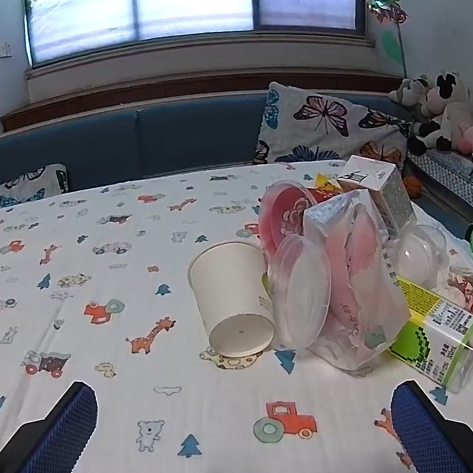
Depth check: which is nearer the camera, the tissue box near (381, 177) or the white paper cup?
the white paper cup
In the real world, how long is the white paper cup?
10.1 cm
How far should the jaws open to grab the white paper cup?
5.6 cm
What's the distance between the tissue box near (381, 177) and the white paper cup near (227, 276)?
20.8 cm
